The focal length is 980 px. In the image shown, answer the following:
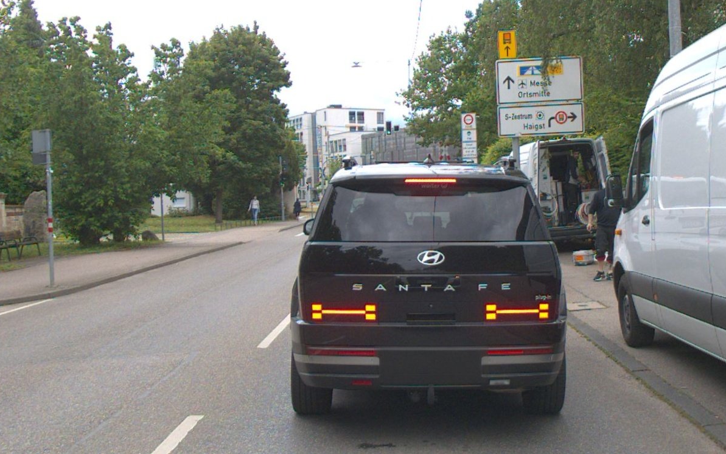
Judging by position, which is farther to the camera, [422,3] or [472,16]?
[472,16]

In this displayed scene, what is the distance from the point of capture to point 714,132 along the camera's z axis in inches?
264

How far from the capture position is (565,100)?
22477mm

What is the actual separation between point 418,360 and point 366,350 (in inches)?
12.9

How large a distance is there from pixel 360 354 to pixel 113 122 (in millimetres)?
27228

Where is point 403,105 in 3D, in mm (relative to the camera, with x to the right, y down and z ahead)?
(2564, -7410, 62564)

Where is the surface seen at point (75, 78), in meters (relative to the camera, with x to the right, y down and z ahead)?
(-8.88, -4.40, 31.05)

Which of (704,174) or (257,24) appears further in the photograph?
(257,24)

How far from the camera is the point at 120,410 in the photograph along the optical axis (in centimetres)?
723

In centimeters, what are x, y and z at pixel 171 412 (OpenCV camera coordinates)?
(-135, 125, 711)

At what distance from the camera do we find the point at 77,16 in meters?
30.5

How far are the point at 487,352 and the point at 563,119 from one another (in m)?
17.2

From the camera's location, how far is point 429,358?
614cm

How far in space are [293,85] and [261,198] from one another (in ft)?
44.6

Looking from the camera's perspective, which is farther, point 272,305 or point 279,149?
point 279,149

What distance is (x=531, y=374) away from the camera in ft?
19.6

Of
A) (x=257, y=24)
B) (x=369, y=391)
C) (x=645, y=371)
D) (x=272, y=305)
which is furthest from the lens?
(x=257, y=24)

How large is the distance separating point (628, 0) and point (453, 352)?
1471 centimetres

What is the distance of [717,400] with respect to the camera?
695 cm

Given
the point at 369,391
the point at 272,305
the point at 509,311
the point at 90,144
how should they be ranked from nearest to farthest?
the point at 509,311 → the point at 369,391 → the point at 272,305 → the point at 90,144

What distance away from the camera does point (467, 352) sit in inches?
236

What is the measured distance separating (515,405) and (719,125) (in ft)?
7.62

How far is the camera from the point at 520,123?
74.6ft
